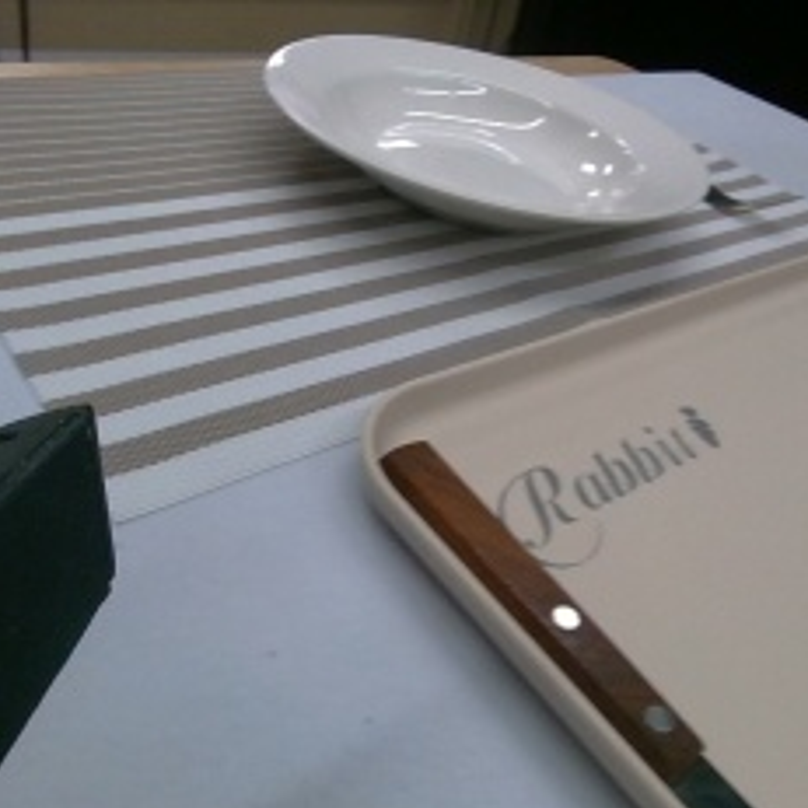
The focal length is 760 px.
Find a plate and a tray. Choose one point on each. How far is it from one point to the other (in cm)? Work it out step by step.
Plate: pixel (508, 148), depth ≈ 41.2 cm
Tray: pixel (739, 379), depth ≈ 28.5 cm
Gap across the image ≈ 14.9 cm
Depth gap = 41.2 - 28.5 = 12.7 cm
Distance = √(gap across the image² + depth gap²) = √(14.9² + 12.7²) = 19.6 cm
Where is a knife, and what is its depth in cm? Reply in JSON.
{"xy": [578, 648], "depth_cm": 16.2}
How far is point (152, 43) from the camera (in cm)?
147.7
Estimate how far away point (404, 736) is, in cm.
15.5
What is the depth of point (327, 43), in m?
0.393
